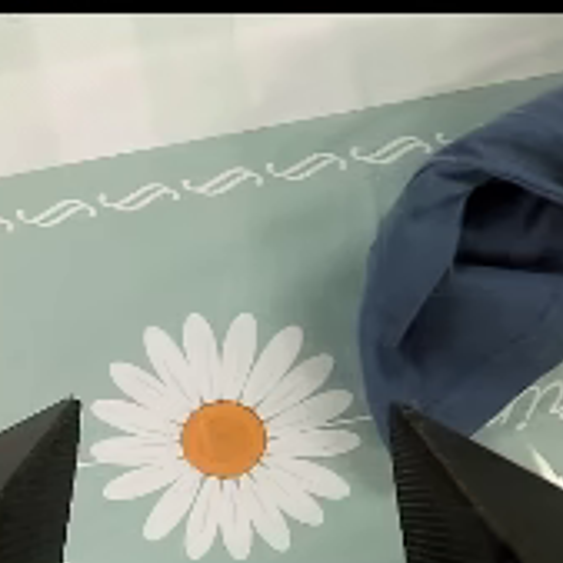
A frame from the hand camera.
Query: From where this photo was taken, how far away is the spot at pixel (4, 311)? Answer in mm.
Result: 334 mm
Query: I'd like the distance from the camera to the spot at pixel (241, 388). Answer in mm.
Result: 349 mm
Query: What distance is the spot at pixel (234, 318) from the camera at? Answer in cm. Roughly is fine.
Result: 34 cm
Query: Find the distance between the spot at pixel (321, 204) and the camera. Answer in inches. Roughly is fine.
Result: 13 in
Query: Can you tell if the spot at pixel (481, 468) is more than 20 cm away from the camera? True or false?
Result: false
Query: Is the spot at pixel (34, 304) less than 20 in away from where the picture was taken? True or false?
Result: true
